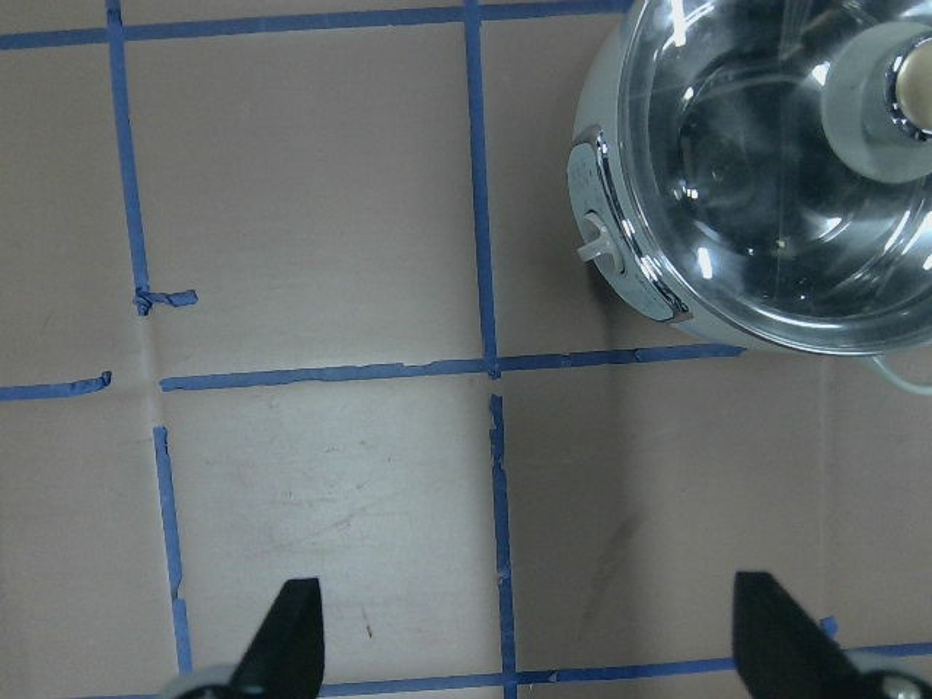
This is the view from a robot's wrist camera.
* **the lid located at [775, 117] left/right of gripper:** right
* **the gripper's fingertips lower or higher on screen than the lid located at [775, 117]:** lower
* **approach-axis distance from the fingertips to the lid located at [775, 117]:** 10.3 in
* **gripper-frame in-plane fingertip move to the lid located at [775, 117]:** 6.7 in right / 6.8 in up
